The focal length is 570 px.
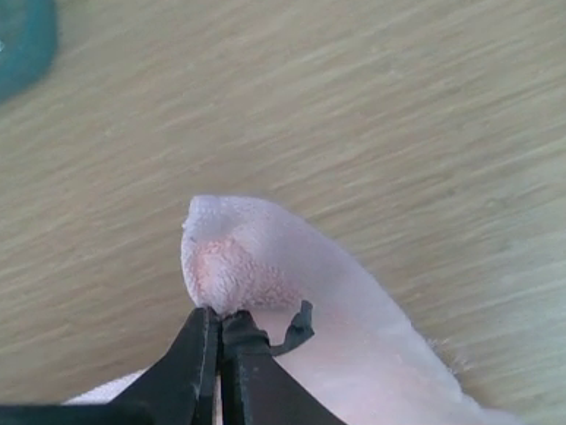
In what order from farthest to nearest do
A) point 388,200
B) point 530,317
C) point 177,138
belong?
point 177,138 → point 388,200 → point 530,317

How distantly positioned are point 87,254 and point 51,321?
0.07 m

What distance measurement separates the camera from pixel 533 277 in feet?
1.39

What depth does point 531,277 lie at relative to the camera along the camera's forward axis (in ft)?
1.39

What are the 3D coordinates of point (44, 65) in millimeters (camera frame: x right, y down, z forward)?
(-230, -142, 541)

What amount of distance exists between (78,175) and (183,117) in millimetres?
115

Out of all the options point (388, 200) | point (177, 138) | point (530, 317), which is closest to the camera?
point (530, 317)

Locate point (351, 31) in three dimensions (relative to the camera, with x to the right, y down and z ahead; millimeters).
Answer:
(54, -146, 479)

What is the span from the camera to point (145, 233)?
49.9cm

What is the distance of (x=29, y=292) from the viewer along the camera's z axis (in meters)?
0.52

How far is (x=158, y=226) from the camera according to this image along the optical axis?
1.633 feet

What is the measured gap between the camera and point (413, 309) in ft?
1.44

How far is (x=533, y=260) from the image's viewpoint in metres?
0.42

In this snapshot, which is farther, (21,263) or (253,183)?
(21,263)

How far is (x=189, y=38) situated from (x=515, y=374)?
0.38 metres

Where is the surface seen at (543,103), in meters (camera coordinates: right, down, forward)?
(0.188, -0.078, 0.438)

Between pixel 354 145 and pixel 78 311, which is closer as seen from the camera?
pixel 354 145

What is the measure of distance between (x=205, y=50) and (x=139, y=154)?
0.355 ft

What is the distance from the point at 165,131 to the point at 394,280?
0.769 ft

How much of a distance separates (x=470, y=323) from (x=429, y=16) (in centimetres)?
23.7

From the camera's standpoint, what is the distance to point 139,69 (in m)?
0.52

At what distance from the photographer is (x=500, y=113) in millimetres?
444
